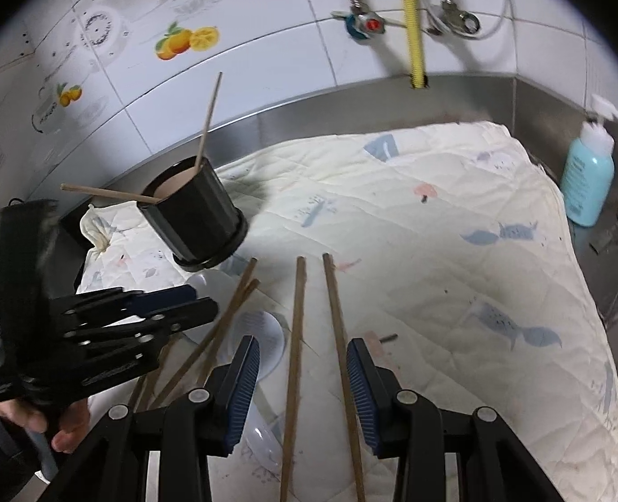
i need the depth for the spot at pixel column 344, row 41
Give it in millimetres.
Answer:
304 mm
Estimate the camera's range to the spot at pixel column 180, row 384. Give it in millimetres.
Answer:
222 mm
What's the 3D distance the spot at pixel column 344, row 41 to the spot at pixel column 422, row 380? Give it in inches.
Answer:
16.3 in
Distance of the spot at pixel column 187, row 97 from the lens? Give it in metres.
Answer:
0.350 m
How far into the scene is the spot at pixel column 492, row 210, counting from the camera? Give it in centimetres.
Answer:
25.5 cm
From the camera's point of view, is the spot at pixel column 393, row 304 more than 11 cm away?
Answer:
yep
